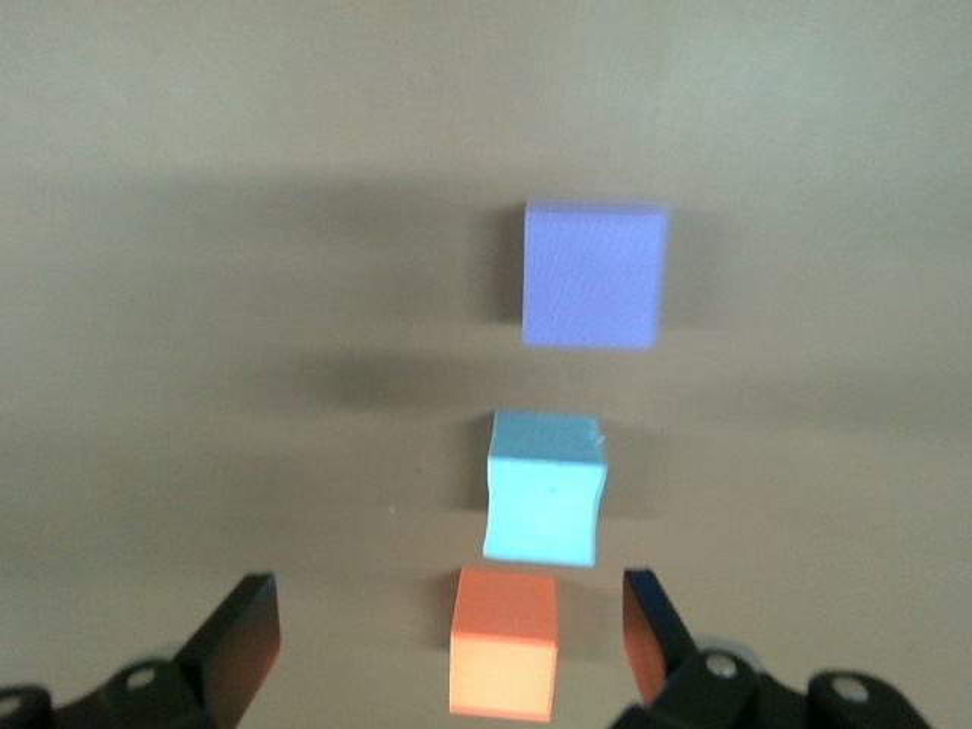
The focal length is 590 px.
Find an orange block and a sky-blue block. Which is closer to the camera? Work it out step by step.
Orange block: pixel (504, 618), depth ≈ 36.9 cm
Sky-blue block: pixel (544, 463), depth ≈ 30.2 cm
Depths: 30.2 < 36.9
Closer to the camera: sky-blue block
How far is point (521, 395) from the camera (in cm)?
35.1
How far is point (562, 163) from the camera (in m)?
0.301
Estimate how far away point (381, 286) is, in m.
0.333
